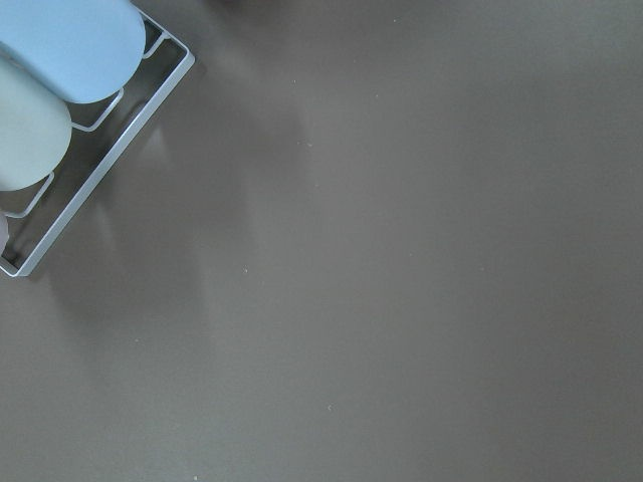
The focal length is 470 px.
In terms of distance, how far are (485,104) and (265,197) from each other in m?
0.18

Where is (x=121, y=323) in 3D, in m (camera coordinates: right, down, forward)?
(-0.158, 0.063, 0.369)

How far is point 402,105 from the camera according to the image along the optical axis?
0.36 metres

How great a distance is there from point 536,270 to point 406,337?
0.360 ft

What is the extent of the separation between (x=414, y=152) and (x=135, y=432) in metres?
0.31

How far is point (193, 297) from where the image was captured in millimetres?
366

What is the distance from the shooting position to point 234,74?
371 mm

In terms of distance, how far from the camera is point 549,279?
0.35 meters

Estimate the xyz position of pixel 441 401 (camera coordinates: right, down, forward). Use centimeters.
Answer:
(9.0, 11.8, 35.1)

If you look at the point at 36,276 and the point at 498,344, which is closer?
the point at 498,344

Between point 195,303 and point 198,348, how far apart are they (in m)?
0.04

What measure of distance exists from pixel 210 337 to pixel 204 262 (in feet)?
0.19

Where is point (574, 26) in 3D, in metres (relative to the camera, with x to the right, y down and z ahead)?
(0.193, -0.167, 0.356)

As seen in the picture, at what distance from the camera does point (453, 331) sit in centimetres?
35.3

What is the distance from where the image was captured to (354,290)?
0.36 m

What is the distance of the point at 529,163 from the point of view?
0.35 metres

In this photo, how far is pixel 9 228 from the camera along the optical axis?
14.74 inches

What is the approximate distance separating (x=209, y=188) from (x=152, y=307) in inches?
4.11

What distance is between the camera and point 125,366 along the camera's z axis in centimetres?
36.7
